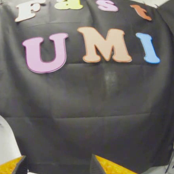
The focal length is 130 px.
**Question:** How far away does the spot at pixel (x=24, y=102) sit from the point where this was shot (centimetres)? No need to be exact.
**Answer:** 77

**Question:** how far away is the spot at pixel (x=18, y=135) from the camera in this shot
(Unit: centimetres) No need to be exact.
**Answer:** 73

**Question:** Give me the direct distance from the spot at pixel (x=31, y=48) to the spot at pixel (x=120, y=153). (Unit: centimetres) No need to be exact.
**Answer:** 108

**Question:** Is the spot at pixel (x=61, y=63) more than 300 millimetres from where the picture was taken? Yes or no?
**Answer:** yes

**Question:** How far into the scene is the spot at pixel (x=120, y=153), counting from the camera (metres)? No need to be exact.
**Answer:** 0.80

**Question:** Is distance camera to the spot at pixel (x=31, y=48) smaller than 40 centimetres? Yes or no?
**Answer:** no

